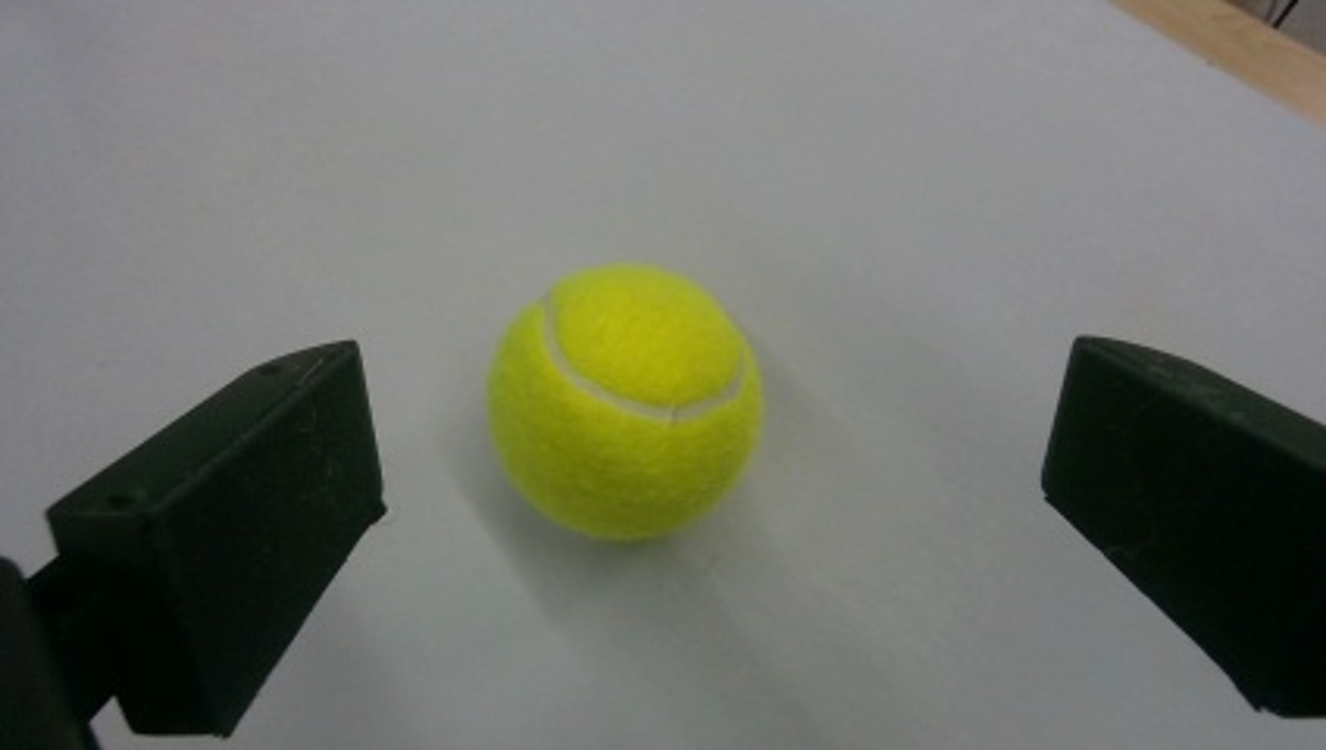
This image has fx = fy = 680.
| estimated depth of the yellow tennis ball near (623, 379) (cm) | 14.0 |
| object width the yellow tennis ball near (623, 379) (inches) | 2.3 |
